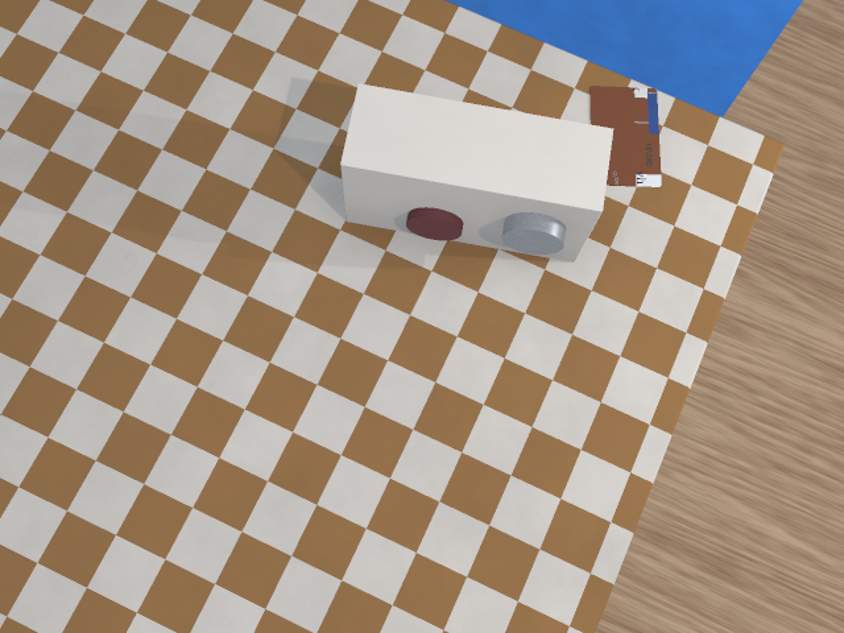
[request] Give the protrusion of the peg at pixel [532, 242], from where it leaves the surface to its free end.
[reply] 13 mm
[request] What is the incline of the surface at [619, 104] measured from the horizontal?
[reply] 0°
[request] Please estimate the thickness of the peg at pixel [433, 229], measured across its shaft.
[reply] 41 mm
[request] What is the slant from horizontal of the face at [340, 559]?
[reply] 0°
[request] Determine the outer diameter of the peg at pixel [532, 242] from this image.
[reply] 43 mm
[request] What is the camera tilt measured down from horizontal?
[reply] 73°
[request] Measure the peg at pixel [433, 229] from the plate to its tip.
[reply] 7 mm
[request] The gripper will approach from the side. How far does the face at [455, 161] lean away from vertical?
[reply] 90°
